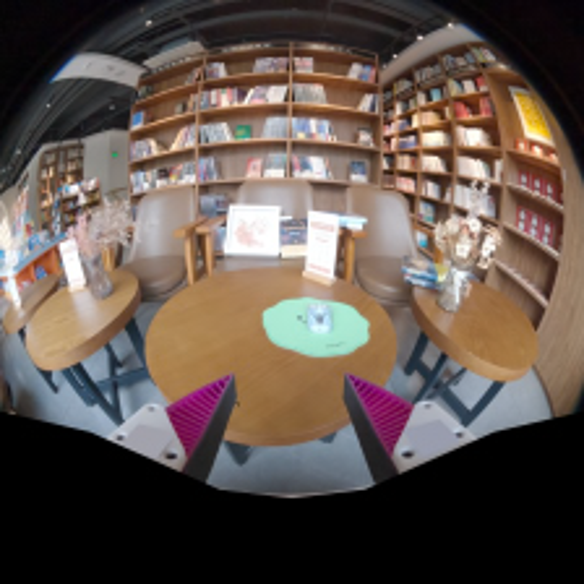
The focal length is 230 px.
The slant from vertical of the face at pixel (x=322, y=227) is 0°.
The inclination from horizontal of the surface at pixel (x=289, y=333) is 1°.
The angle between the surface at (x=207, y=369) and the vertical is 90°.
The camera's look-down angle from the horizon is 29°.
